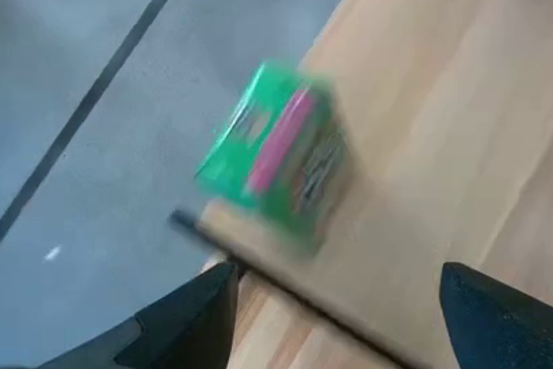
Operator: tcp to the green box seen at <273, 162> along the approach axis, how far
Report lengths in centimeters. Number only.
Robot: 10.2
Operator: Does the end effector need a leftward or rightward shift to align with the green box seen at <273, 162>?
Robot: left
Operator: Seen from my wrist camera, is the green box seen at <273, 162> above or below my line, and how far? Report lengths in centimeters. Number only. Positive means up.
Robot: +0.5
